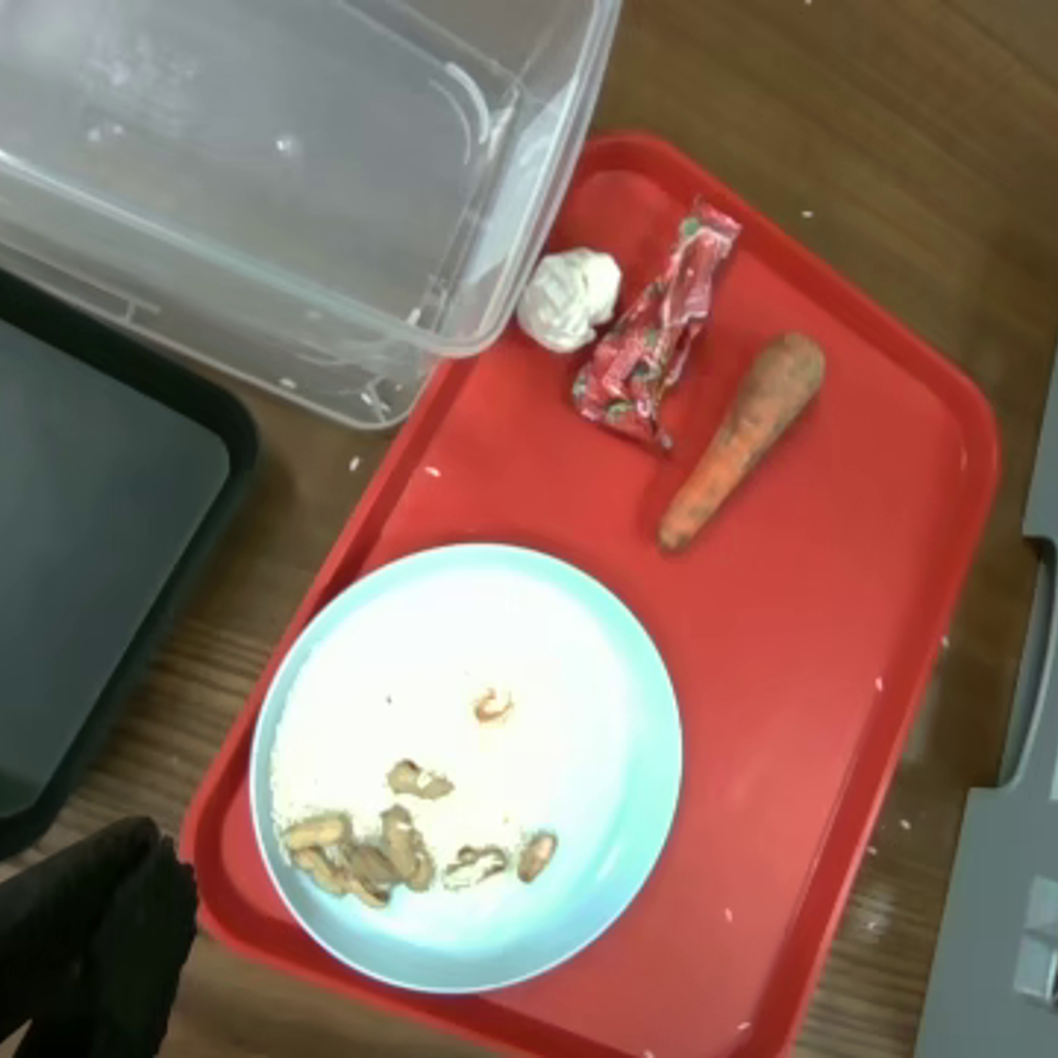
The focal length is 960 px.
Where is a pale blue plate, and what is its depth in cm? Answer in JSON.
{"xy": [451, 941], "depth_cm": 39.8}
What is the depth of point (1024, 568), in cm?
56.7
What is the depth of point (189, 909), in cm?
9.8
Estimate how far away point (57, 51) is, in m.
0.377
